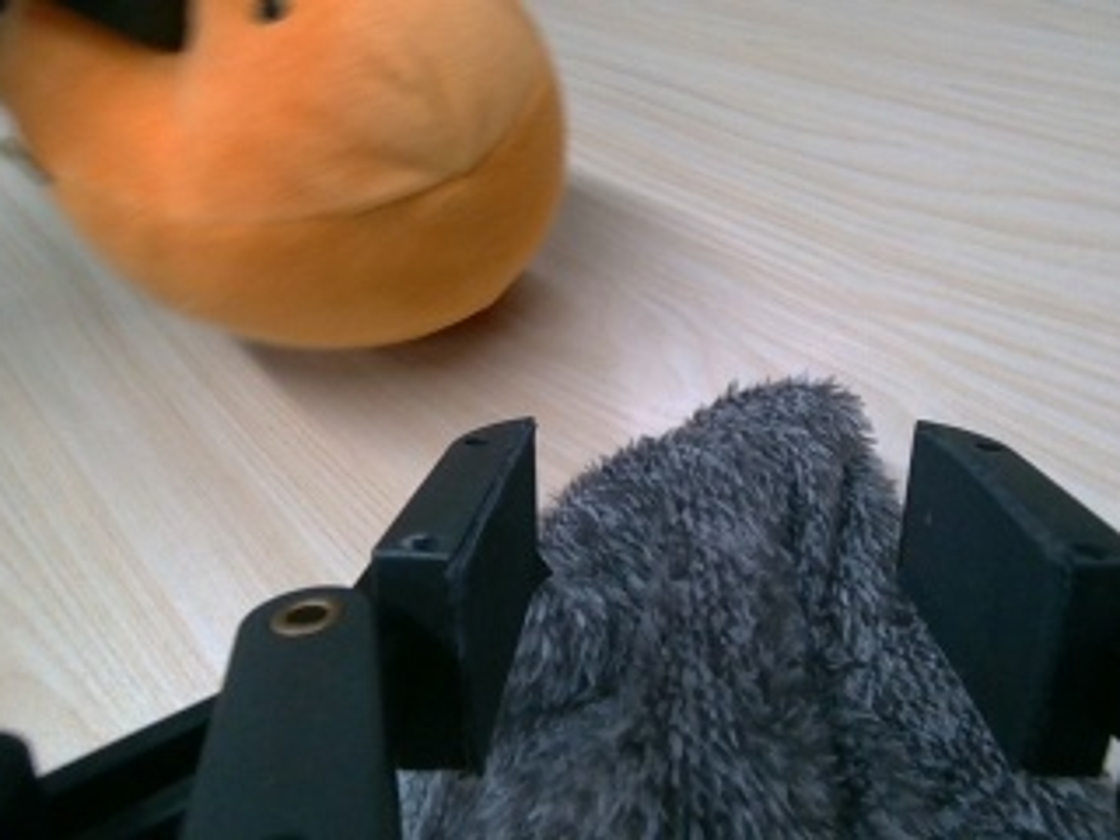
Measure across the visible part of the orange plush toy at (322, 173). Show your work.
Real size: about 12.5 cm
Edge pixels: (47, 173), (561, 173)
Size in pixels = 561 - 47 = 514 px
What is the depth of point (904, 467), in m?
0.18
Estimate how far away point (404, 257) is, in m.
0.18
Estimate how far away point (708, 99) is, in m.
0.32
